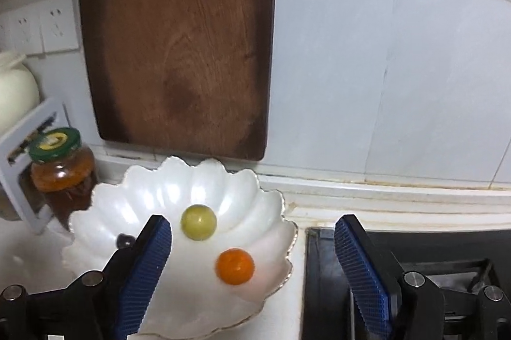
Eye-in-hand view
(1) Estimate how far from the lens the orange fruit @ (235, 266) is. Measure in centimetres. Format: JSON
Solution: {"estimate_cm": 31.6}
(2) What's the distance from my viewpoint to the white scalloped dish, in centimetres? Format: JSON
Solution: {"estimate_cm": 41.7}
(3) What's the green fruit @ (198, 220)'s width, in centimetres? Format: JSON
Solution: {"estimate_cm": 5.0}
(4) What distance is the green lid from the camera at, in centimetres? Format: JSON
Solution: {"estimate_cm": 33.6}
